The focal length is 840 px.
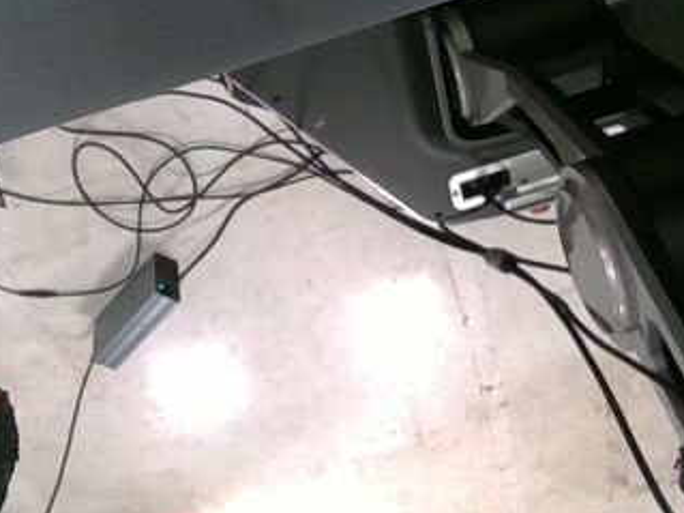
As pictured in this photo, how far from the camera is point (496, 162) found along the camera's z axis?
3.212 feet

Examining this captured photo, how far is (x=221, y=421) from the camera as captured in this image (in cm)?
181.0

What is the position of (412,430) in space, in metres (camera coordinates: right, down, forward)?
(0.159, 0.400, 1.959)

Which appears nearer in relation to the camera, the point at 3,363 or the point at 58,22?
the point at 58,22

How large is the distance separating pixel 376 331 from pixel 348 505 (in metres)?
0.665

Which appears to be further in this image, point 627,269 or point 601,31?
point 601,31

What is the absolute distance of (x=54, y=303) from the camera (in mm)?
1468

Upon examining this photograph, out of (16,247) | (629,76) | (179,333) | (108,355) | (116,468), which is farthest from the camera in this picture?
(116,468)

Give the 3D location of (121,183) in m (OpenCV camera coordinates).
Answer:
(-0.357, -0.118, 1.321)

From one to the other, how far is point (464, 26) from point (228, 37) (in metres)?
0.672

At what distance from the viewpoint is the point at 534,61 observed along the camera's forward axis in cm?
78.1

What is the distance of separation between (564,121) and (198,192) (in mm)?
841

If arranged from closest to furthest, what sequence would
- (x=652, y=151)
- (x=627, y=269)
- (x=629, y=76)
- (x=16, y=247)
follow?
(x=627, y=269) → (x=652, y=151) → (x=629, y=76) → (x=16, y=247)

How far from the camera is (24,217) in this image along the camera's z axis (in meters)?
1.328

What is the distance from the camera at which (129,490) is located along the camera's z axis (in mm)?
1935

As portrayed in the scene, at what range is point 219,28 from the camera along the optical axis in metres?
0.192

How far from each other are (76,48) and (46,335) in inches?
56.46

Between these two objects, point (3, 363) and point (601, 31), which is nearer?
point (601, 31)

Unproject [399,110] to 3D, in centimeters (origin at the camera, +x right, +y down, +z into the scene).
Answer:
(6.1, -15.8, 90.7)

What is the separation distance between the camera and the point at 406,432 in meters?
1.962

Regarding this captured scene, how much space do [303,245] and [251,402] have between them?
0.458m

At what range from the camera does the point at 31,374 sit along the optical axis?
5.201ft

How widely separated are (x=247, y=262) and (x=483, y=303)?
499mm
